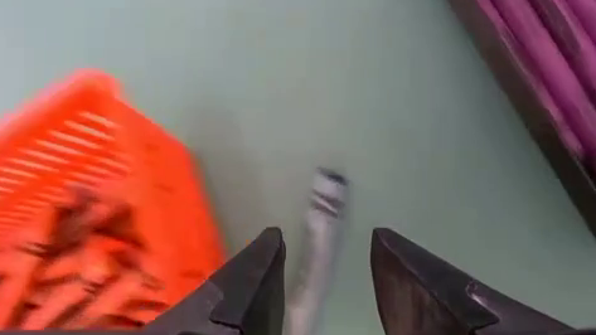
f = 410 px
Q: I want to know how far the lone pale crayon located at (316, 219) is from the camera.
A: Maybe 16.7 cm.
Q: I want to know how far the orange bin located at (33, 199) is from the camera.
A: Maybe 18.4 cm.
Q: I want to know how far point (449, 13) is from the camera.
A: Maybe 16.1 cm.
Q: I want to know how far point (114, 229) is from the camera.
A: Maybe 17.8 cm.
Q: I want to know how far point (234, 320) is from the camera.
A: Maybe 6.0 cm.
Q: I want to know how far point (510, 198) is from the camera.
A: Maybe 14.4 cm.
